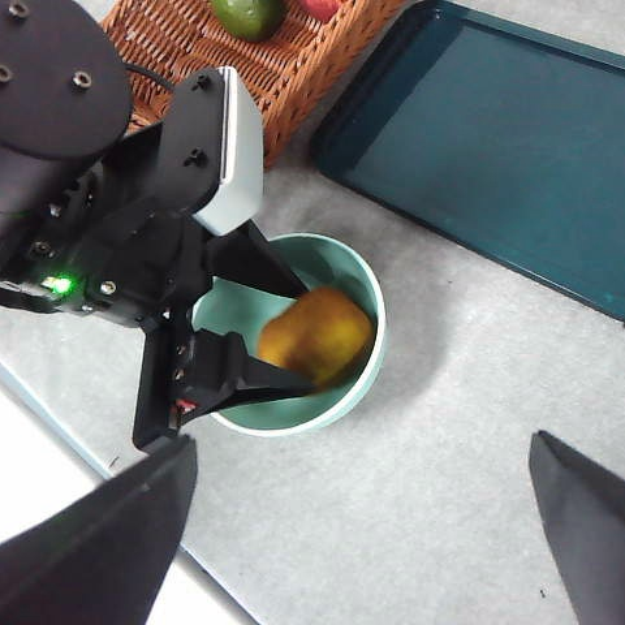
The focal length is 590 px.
Considering only the image, should the bowl at [322, 261] be slid left or right to align with the gripper?
=> Right
In the camera view, which horizontal direction from the dark tray at [591, 168] is the gripper in?
=> Left
The gripper should steer clear of the dark tray at [591, 168]. Does that mean moving down or up in the image?
=> Down
